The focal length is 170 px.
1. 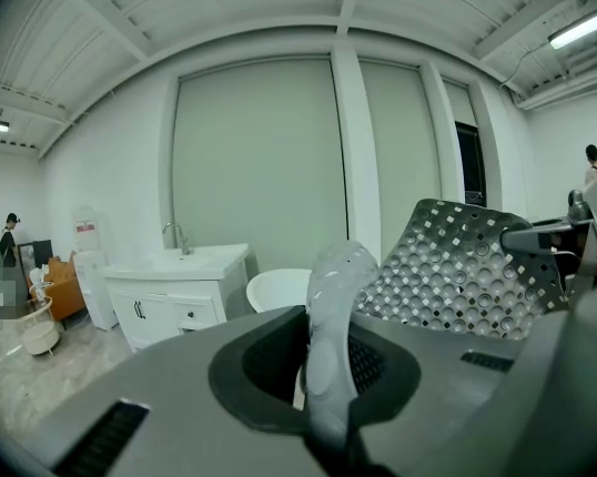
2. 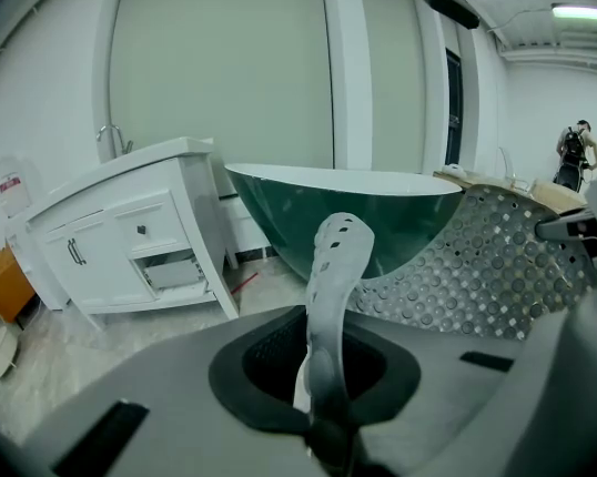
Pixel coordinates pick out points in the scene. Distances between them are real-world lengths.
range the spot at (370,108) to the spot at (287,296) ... 1.26 meters
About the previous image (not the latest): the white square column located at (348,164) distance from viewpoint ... 1.22 meters
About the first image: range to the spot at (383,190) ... 1.35 meters
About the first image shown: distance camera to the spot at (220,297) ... 0.81 meters
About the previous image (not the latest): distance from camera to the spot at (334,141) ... 1.29 meters
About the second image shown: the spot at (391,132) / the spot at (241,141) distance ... 1.22 meters
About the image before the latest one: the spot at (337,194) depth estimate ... 1.37 meters
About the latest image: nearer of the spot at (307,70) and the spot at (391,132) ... the spot at (307,70)
